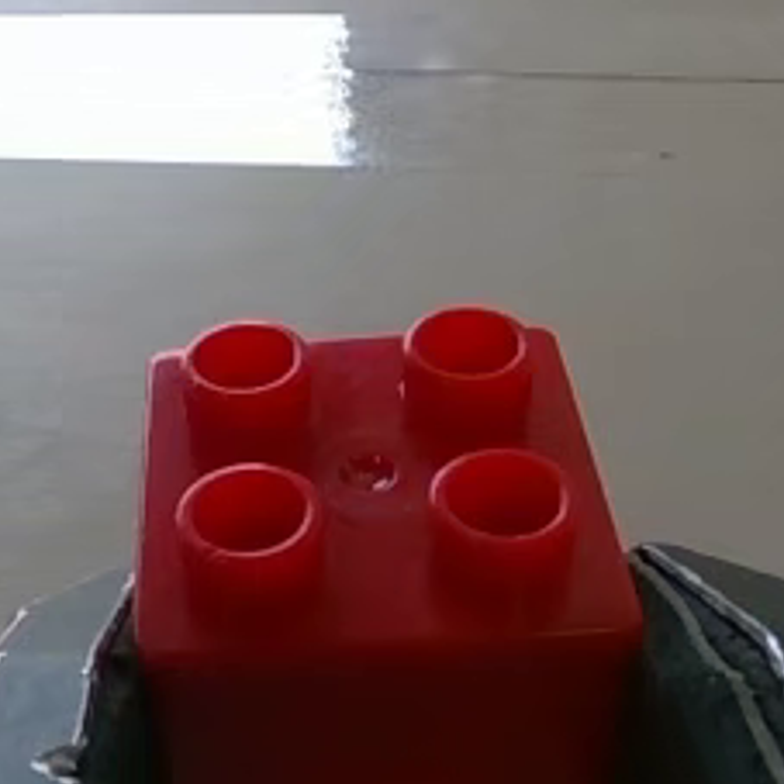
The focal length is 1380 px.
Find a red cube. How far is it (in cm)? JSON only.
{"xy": [388, 595], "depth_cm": 8.2}
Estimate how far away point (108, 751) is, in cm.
7.2
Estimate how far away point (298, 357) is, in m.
0.091
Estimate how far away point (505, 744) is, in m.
0.084
